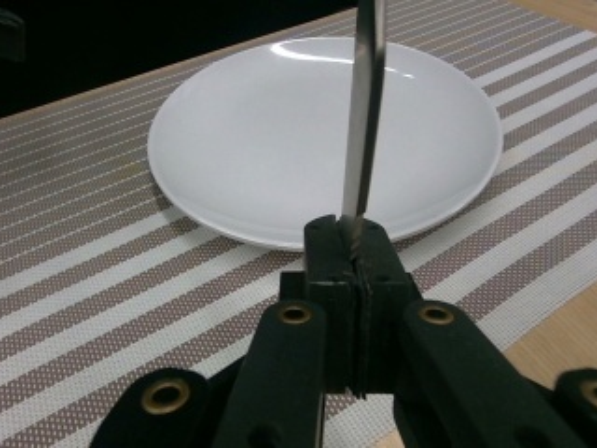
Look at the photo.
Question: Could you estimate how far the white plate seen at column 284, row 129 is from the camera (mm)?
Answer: About 254 mm

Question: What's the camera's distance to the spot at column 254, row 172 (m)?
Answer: About 0.229 m

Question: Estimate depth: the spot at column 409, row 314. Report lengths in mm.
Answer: About 69 mm

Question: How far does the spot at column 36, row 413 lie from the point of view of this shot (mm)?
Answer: About 153 mm

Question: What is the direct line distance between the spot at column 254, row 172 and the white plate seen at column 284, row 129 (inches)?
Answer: About 1.7 in

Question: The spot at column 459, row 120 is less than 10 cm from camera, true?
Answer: No

